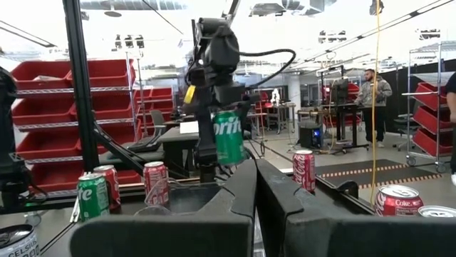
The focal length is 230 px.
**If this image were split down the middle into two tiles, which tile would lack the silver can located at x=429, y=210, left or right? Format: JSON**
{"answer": "left"}

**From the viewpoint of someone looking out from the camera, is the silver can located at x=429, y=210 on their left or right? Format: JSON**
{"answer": "right"}

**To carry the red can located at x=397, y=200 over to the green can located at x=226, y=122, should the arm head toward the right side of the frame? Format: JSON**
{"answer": "no"}

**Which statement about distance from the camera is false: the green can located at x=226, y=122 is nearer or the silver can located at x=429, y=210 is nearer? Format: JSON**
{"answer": "the green can is nearer"}

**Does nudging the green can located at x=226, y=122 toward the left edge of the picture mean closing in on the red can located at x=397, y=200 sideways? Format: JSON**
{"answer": "no"}

